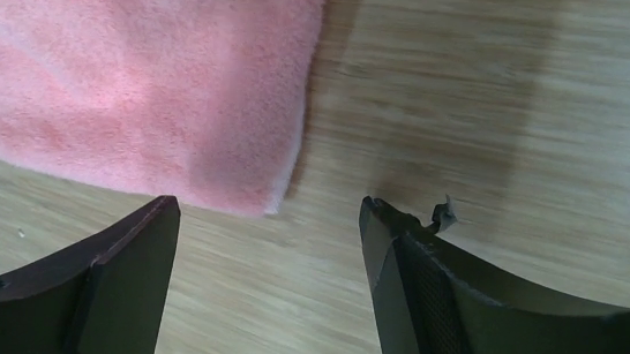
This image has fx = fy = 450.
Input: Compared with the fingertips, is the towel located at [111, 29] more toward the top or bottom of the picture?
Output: Top.
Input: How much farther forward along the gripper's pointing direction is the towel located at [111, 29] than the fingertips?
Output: Around 3.7cm.
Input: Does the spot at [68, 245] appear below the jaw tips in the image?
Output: Yes.
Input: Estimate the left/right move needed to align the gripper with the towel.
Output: Left by 4.9cm.
